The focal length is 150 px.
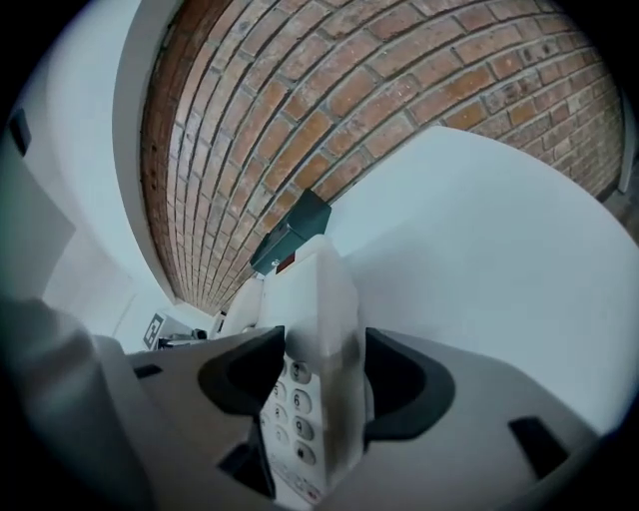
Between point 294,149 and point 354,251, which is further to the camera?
point 294,149

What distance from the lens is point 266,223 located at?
483mm

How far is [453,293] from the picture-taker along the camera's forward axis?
89 mm

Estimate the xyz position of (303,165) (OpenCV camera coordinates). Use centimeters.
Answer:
(-4.4, -21.8, 33.1)

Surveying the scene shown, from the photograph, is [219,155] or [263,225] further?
[263,225]

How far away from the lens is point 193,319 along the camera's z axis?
1866 millimetres

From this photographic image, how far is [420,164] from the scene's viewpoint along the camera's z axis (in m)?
0.19

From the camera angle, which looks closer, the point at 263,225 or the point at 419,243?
the point at 419,243

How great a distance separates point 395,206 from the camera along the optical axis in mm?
187

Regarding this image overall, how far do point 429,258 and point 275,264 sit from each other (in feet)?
1.01

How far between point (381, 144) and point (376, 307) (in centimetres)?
32.7

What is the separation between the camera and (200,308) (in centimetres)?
189.5

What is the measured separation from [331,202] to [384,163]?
16.3 centimetres

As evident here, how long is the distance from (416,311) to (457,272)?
0.146 feet

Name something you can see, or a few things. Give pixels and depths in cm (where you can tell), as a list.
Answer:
- box (296, 232): 26.6 cm
- telephone (319, 298)

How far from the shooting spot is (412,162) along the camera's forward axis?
0.678 feet

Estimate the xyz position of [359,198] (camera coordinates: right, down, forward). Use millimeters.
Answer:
(76, -113, 281)

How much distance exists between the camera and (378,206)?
0.713 ft
